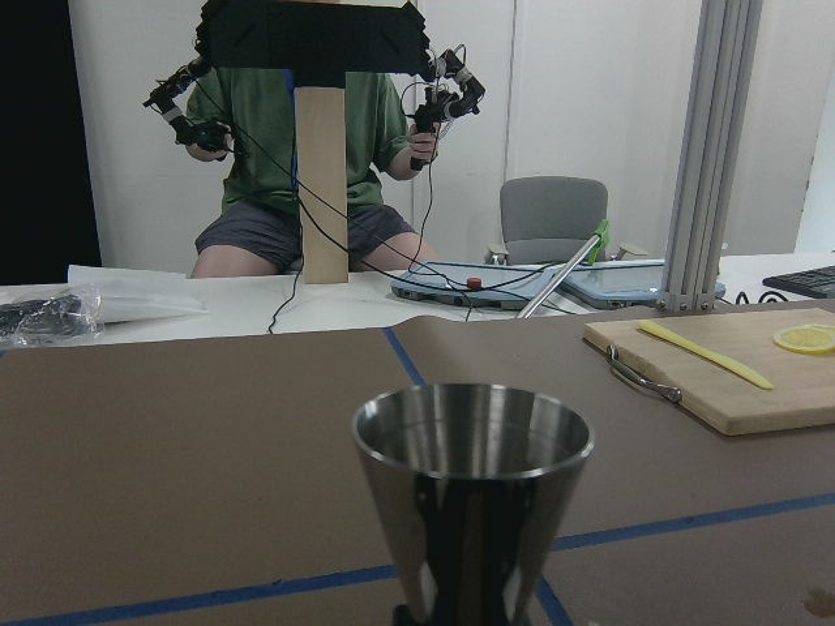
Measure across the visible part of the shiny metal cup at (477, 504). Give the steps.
Real size ~ 6.0 cm
Opposite edges: (376, 504), (566, 504)
Size in the image = 566 - 376 = 190 px
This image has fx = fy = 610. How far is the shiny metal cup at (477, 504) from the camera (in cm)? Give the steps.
Depth = focal length * real size / size in the image = 610 * 6.0 / 190 = 19.3 cm
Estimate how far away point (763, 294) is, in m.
1.28
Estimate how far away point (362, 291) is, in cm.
123.1
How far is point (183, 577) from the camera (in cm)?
32.3
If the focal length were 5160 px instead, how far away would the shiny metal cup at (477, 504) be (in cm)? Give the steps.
Depth = focal length * real size / size in the image = 5160 * 6.0 / 190 = 162.9 cm
